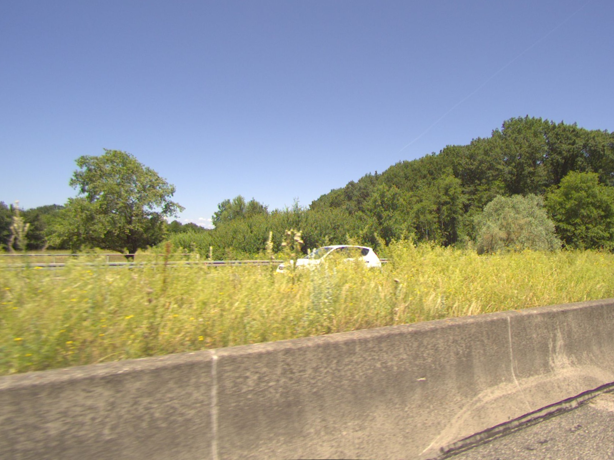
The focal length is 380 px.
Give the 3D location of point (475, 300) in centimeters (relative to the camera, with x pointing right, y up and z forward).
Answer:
(178, -72, 387)

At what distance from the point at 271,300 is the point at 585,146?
90552mm

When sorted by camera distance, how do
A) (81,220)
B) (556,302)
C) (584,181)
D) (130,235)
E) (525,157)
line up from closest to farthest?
(556,302) → (81,220) → (130,235) → (584,181) → (525,157)

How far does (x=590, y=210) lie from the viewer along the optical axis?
51996 millimetres

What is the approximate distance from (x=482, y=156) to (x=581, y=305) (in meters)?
79.7

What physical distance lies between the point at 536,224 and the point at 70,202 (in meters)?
53.5

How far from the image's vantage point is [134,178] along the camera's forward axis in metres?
41.3

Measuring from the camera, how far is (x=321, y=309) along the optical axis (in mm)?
2909

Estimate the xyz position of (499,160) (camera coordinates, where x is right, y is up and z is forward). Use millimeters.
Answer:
(37889, 13216, 72030)

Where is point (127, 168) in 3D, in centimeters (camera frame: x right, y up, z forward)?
(-1834, 609, 4030)

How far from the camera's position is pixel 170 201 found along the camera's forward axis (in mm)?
47026

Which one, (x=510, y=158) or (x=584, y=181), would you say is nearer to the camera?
(x=584, y=181)

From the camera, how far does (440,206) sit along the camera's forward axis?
229 feet

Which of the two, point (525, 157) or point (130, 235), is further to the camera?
point (525, 157)

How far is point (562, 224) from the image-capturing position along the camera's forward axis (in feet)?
176

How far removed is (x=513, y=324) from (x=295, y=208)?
3775cm

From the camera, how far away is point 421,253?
17.4ft

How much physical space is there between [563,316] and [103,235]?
152 feet

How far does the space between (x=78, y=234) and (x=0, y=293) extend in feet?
157

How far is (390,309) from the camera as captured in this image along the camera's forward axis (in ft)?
10.2

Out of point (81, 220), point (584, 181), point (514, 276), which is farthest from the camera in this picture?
point (584, 181)

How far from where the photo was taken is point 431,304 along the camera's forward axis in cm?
324

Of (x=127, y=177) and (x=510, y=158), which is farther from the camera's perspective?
(x=510, y=158)
